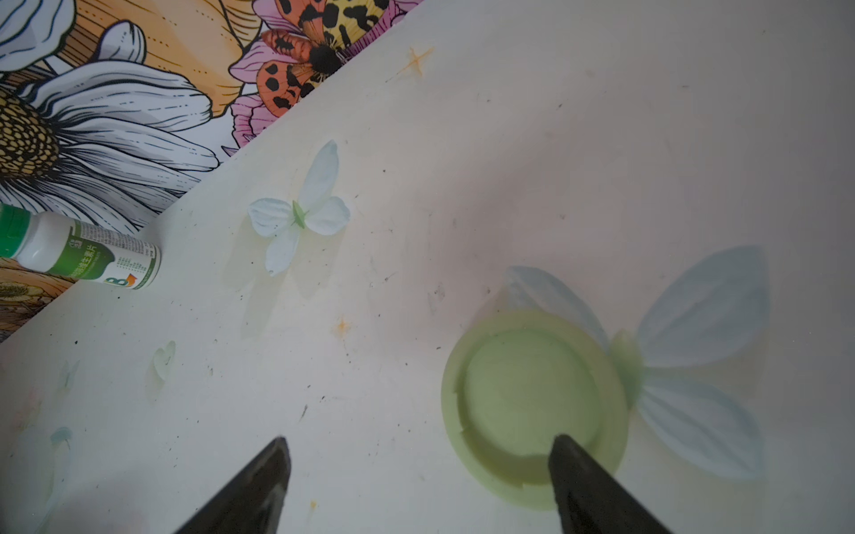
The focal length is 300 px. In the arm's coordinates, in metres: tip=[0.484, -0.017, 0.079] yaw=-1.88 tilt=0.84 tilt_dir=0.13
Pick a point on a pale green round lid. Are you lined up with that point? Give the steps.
Pale green round lid: pixel (531, 403)
Spot straight below the gripper: (474, 421)
Gap right in the image ≈ 0.027 m
Gap up in the image ≈ 0.009 m
Image right, in the arm's axes = (cos(yaw), sin(yaw)) = (cos(-1.88), sin(-1.88)) = (-0.304, -0.953)
Image up, in the arm's axes = (-sin(yaw), cos(yaw)) = (0.953, -0.304)
Move = gap right * image right + gap up * image up = 0.027 * (-0.304, -0.953) + 0.009 * (0.953, -0.304) = (0.000, -0.028) m
Target = tip + move = (0.484, -0.017) + (0.000, -0.028) = (0.484, -0.045) m
Length of the move = sqrt(0.000^2 + (-0.028)^2) = 0.028 m
Lined up (within 0.02 m)? 0.028 >= 0.02, so no
